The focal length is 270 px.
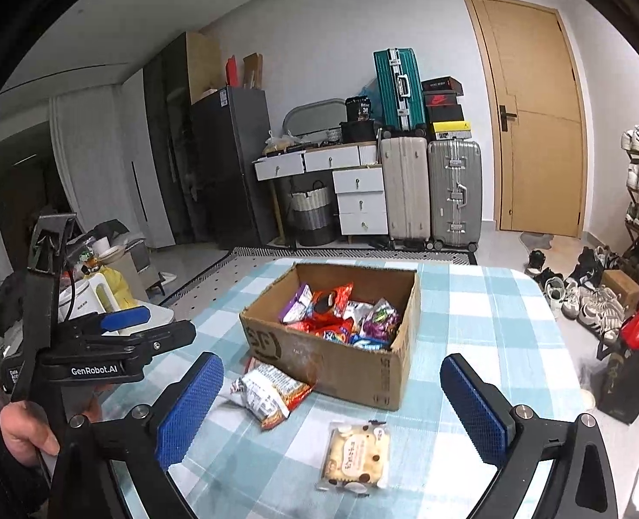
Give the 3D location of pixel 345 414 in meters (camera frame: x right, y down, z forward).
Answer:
(0.032, 0.196, 0.294)

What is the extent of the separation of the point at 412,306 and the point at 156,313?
0.89m

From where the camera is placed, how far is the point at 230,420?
0.998ft

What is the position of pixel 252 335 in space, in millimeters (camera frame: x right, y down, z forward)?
(-92, 102, 343)

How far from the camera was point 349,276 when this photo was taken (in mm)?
428

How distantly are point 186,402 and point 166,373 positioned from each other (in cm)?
44.4

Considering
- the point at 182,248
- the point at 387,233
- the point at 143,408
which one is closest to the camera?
the point at 143,408

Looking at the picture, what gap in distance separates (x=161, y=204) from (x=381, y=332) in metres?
3.42

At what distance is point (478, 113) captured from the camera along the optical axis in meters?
1.71

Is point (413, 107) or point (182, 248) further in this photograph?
point (182, 248)

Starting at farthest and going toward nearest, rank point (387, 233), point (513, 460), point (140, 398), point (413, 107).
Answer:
point (387, 233)
point (413, 107)
point (140, 398)
point (513, 460)

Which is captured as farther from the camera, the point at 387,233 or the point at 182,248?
the point at 182,248

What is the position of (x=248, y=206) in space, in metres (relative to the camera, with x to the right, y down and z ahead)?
(-0.653, -0.493, 2.356)

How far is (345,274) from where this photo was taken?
43.1 cm

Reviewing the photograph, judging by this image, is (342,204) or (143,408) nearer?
(143,408)

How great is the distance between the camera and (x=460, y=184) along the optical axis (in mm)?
1604

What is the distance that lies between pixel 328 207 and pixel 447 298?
6.043 feet

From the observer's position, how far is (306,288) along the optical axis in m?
0.45

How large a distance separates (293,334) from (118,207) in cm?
384.9

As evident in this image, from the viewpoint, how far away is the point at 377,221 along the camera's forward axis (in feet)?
6.62

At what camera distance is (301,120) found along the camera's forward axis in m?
2.28

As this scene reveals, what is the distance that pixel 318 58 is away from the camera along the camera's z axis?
1980 mm

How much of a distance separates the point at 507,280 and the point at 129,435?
66.1cm
